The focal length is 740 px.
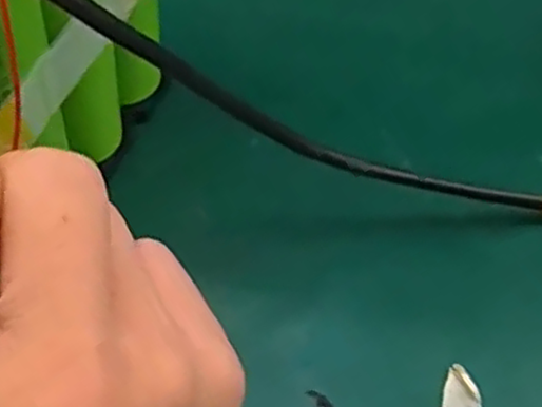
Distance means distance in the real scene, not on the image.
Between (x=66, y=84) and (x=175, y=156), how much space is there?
0.074m

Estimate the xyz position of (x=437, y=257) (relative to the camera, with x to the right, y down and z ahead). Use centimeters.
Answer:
(6.2, 2.1, 28.0)

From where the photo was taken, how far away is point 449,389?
245 mm

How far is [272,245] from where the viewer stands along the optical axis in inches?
11.07

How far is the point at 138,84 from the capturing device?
29.8cm

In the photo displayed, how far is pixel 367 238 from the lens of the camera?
286 mm

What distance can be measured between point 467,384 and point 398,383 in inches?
0.91

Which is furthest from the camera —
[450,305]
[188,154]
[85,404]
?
[188,154]

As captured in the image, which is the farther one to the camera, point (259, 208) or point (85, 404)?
point (259, 208)

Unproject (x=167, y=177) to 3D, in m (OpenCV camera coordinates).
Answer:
(-0.041, -0.009, 0.291)

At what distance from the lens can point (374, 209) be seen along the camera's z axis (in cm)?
29.3

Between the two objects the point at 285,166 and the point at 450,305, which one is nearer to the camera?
the point at 450,305

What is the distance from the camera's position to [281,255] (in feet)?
0.913

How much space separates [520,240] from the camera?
0.942 ft

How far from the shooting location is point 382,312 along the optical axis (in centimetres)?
26.6

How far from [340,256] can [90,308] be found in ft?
0.547

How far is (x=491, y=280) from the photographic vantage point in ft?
0.899

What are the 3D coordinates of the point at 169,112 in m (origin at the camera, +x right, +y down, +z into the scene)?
(-0.042, -0.036, 0.309)

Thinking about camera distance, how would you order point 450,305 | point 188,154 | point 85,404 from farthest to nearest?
point 188,154, point 450,305, point 85,404

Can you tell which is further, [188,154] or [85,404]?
[188,154]

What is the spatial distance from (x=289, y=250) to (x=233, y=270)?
0.024m
